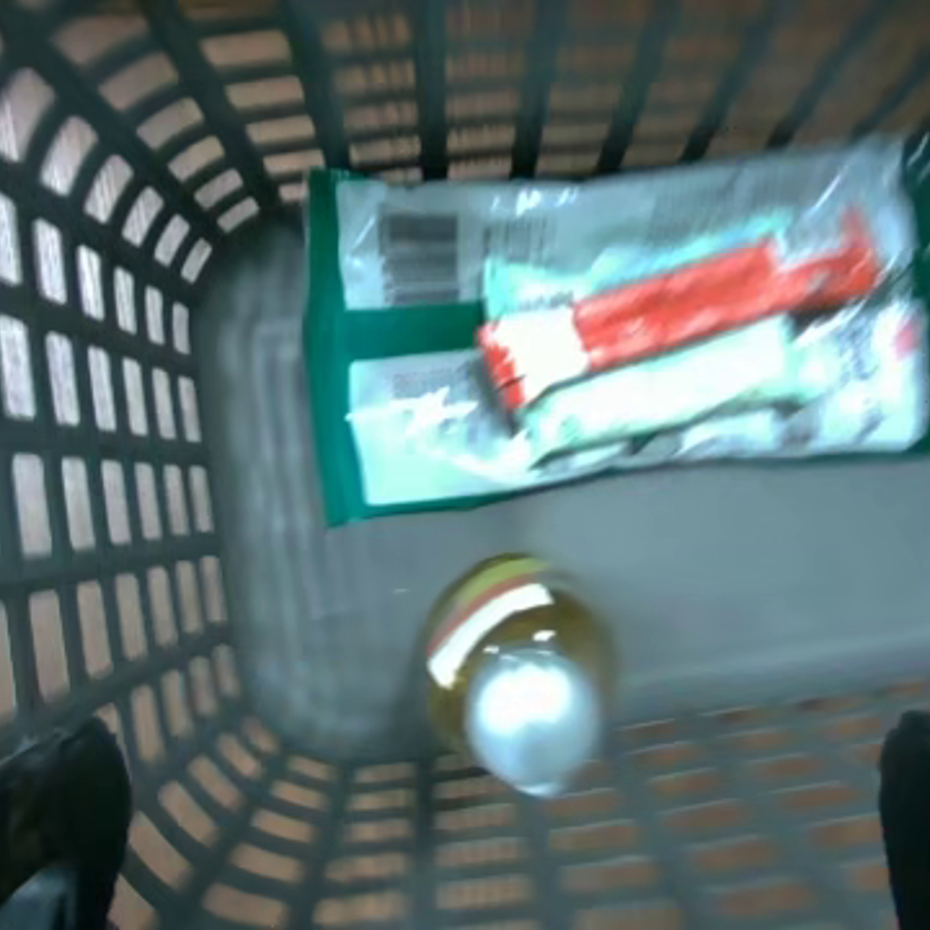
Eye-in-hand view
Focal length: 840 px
What lateral offset do the fingertips have to make up to be aligned with the basket at (11,551) (centimetres)? A rough figure will do.
left 12 cm
So how far away from us is the basket at (11,551) in this picture (centimetres)? A rough figure will do.
approx. 20 cm
Quick sanity check: is the yellow bottle at (517,649) closer than 20 cm to the end effector tips? Answer yes or no.
yes
